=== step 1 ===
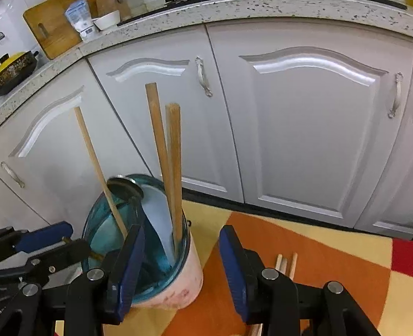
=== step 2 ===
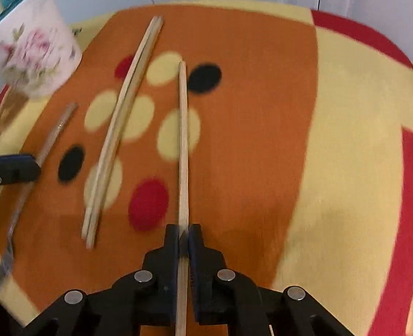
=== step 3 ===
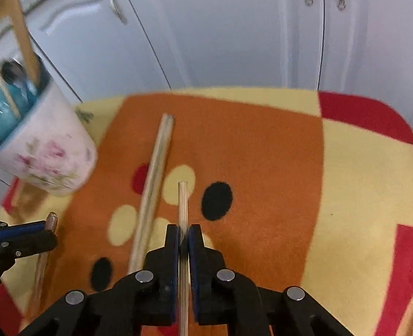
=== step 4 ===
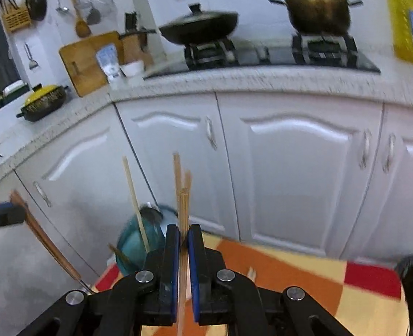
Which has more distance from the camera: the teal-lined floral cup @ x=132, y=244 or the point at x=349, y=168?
The point at x=349, y=168.
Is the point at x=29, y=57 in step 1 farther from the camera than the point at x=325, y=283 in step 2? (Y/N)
Y.
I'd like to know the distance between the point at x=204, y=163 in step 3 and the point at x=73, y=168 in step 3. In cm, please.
~14.5cm.
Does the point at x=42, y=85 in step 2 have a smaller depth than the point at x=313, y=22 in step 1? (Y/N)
Y.
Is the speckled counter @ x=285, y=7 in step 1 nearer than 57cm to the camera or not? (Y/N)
Y.
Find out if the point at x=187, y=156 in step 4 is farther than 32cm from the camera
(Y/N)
Y.
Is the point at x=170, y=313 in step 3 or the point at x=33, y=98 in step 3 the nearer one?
The point at x=170, y=313 in step 3.
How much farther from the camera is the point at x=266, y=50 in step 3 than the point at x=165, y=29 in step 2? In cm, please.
25.9cm.
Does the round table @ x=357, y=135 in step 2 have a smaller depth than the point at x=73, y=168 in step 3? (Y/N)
Y.
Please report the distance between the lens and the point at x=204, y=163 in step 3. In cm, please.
~21.6cm.
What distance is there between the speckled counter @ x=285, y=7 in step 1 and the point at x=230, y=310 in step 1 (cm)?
~46.5cm.
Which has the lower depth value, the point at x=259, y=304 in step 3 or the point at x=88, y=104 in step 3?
The point at x=259, y=304 in step 3.
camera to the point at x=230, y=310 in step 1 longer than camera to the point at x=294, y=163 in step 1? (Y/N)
N.
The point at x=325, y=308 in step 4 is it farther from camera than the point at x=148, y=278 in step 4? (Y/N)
Y.
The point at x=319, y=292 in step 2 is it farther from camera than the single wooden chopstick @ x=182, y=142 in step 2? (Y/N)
N.
